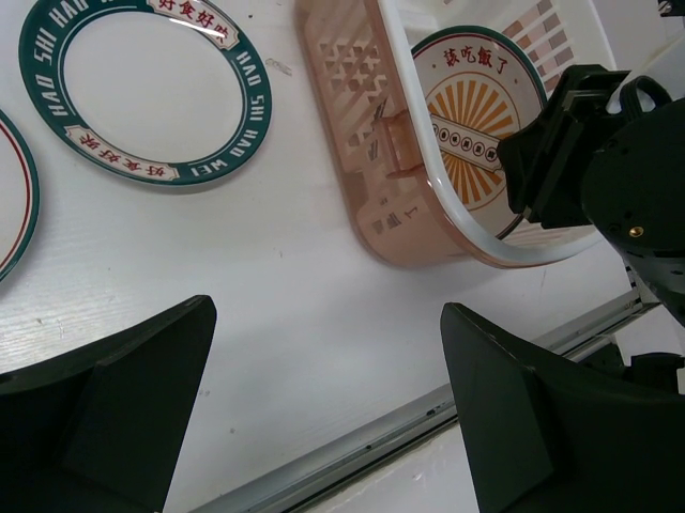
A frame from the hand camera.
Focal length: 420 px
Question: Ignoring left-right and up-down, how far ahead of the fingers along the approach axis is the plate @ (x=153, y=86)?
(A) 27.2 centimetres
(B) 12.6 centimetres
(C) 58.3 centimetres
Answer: A

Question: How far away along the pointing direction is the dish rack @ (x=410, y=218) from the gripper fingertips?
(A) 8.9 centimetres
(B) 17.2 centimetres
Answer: B

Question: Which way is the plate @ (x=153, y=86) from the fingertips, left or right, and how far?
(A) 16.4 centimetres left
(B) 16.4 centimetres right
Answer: A

